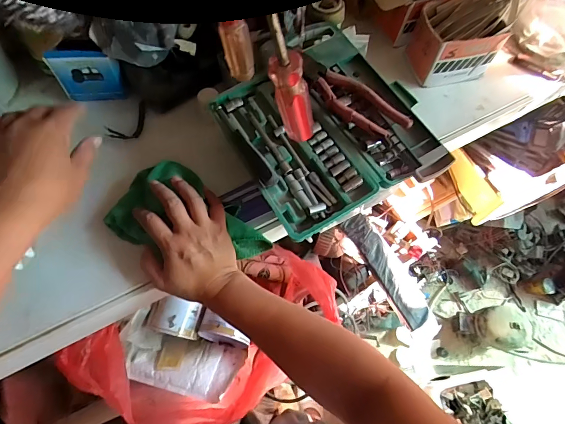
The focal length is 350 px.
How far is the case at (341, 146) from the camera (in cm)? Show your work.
Endpoints: (288, 41), (390, 190)
Physical span ~ 23.1 cm
Span in the image = sqrt((390 - 288)**2 + (190 - 41)**2) = 181 px
Depth = focal length * physical span / span in the image = 350 * 23.1 / 181 = 44.7 cm
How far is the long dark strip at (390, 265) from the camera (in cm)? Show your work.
Endpoints: (352, 217), (425, 323)
Physical span ~ 26.8 cm
Span in the image = sqrt((425 - 352)**2 + (323 - 217)**2) = 129 px
Depth = focal length * physical span / span in the image = 350 * 26.8 / 129 = 72.7 cm
